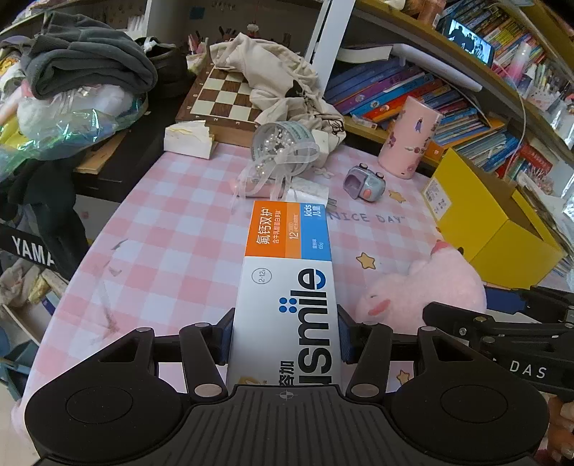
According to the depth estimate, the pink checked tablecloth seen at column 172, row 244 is 25.4 cm from the camera.
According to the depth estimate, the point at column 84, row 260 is 20.9 cm from the camera.
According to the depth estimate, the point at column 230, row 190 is 33.6 cm from the camera.
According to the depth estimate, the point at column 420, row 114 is 41.7 cm from the camera.
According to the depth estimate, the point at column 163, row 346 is 8.7 cm from the camera.
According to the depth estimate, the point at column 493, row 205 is 29.4 cm from the camera.
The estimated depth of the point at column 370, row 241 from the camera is 33.9 cm.
